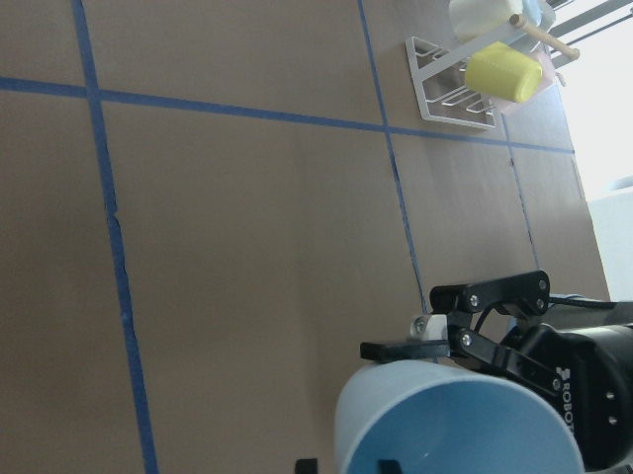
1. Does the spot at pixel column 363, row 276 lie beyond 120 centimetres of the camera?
nope
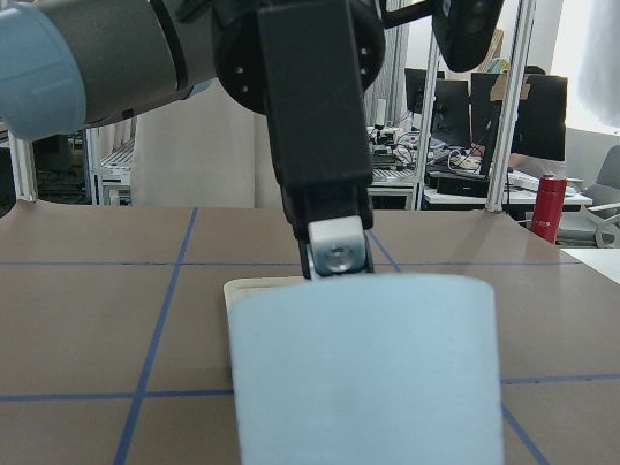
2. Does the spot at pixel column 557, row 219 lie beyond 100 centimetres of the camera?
yep
